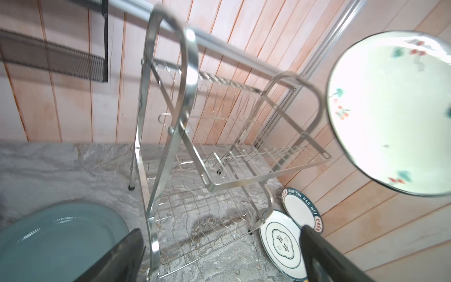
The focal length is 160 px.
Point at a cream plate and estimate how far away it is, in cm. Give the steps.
Position in the image: (389, 86)
Edges: (388, 31), (388, 187)
Span in the image = 187 − 31 = 156 px
Physical span ≈ 18.6 cm
Depth = focal length × physical span ÷ span in the image = 160 × 18.6 ÷ 156 = 19.1 cm
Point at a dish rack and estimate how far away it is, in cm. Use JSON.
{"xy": [201, 214], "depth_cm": 47.4}
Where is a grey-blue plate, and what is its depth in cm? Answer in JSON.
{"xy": [52, 245], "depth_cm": 30.2}
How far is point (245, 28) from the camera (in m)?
0.506
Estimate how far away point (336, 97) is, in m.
0.198
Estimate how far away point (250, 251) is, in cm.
45.9
